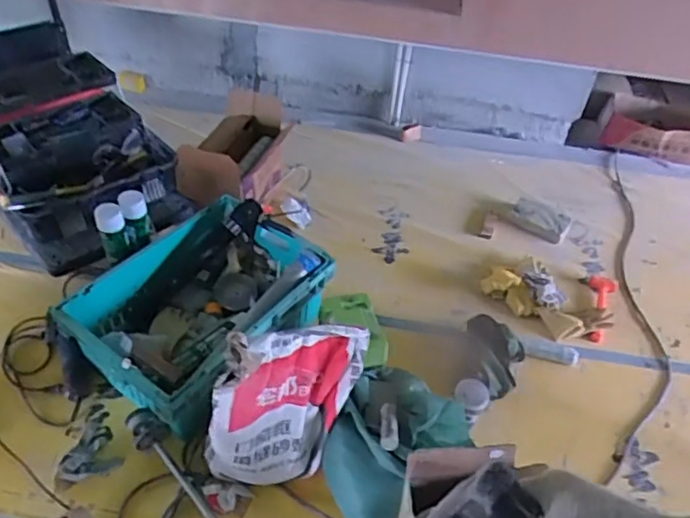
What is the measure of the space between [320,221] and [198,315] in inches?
21.60

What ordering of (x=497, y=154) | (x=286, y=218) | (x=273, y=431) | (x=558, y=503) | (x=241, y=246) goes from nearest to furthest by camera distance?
(x=558, y=503) → (x=273, y=431) → (x=241, y=246) → (x=286, y=218) → (x=497, y=154)

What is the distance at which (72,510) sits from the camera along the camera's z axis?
126.6 cm

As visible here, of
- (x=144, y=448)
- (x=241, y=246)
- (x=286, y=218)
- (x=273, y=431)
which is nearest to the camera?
(x=273, y=431)

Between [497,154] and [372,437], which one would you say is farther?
[497,154]

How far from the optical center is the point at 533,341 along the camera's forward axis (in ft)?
5.647

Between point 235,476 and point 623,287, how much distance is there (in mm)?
1267

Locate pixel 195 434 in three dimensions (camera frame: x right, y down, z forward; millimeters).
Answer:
(-353, 414, 1454)

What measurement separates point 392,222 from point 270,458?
978 millimetres

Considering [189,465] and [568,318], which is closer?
[189,465]

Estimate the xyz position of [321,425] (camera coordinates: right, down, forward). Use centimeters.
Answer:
(-5.1, 36.0, 132.6)

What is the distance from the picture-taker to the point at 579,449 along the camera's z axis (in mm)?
1520

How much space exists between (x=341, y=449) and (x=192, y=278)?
2.166 ft

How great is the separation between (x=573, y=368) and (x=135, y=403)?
3.728ft

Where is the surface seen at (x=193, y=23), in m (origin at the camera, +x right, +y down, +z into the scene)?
(-0.565, -0.876, 2.286)

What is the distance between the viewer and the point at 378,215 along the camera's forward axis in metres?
2.059

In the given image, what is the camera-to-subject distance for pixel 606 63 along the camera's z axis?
5.633ft

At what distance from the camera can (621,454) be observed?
1519mm

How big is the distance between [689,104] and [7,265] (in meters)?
2.418

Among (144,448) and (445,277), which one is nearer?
(144,448)

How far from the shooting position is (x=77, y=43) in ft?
8.068

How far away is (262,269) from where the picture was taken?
1.766 m

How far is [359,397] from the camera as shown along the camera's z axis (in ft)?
4.617
